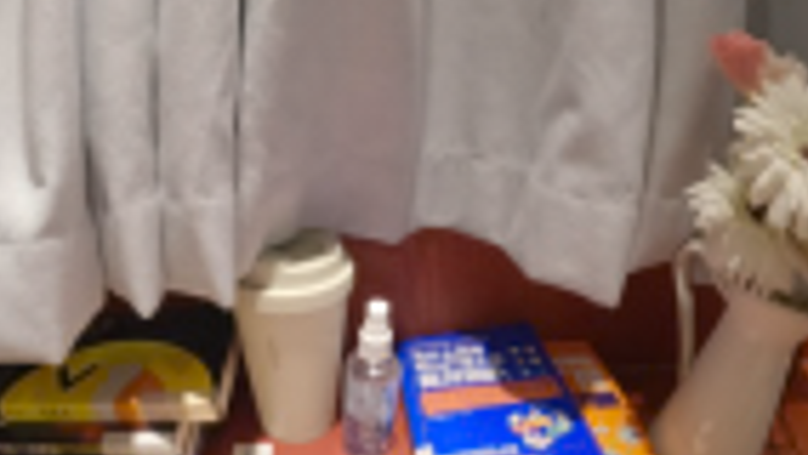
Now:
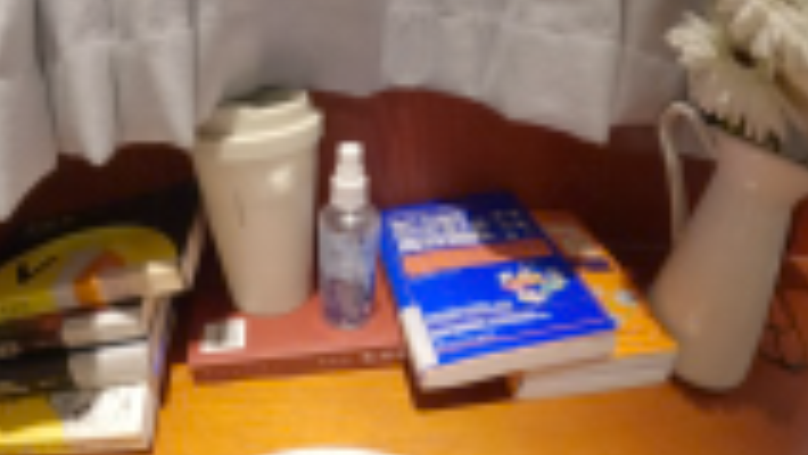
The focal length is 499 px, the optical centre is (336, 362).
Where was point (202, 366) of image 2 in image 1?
out of view
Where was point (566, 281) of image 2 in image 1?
[571, 424]
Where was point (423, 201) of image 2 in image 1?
[446, 332]
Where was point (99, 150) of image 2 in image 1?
[147, 304]
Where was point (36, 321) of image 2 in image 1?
[77, 428]
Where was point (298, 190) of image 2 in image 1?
[328, 337]
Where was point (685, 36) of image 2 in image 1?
[704, 195]
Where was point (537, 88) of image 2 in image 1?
[557, 251]
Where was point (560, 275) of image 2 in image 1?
[566, 418]
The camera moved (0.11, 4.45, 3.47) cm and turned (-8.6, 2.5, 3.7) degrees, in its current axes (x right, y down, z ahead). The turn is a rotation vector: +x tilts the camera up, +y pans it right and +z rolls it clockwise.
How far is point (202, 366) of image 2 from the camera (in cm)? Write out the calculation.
In image 1: out of view, so can't triangulate
Depth by eye ≈ 36.0 cm
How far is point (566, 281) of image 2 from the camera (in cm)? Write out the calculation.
In image 1: (571, 424)
Lens distortion: too large to triangulate
Depth by eye ≈ 35.5 cm
